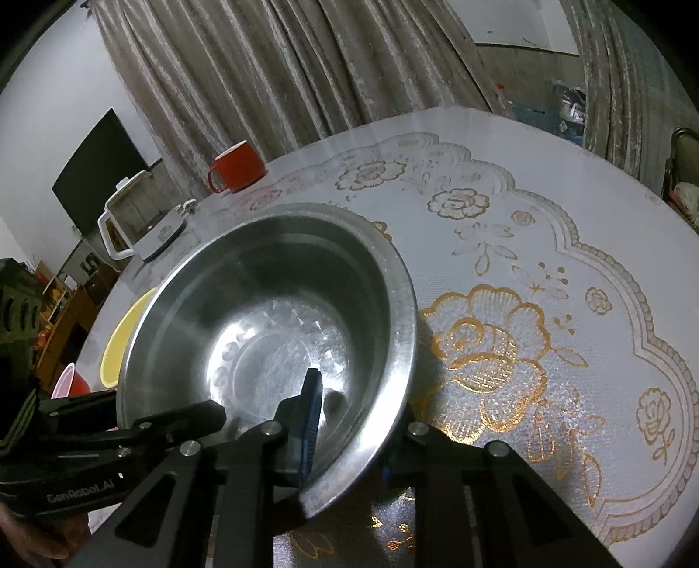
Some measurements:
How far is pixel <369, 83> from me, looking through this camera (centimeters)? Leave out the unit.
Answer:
117.4
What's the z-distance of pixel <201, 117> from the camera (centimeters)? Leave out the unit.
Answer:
116.8
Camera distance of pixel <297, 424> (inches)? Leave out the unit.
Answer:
3.2
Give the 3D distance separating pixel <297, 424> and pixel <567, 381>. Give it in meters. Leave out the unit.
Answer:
0.123
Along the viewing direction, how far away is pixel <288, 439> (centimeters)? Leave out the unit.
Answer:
7.4
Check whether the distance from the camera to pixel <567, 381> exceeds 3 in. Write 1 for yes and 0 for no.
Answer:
1
